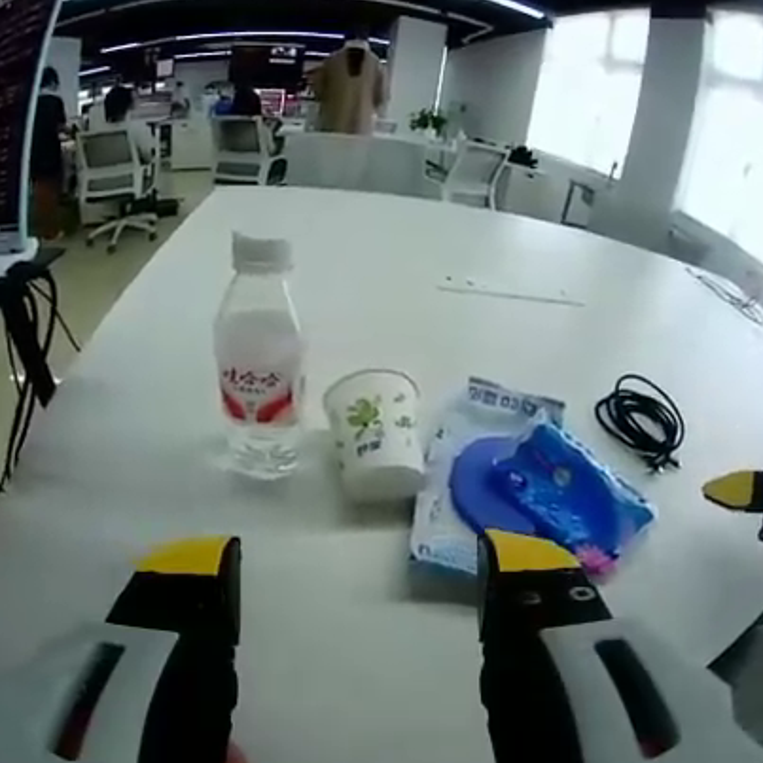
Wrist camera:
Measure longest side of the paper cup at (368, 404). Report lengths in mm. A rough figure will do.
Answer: 91mm
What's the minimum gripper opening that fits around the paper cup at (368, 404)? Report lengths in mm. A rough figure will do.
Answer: 55mm
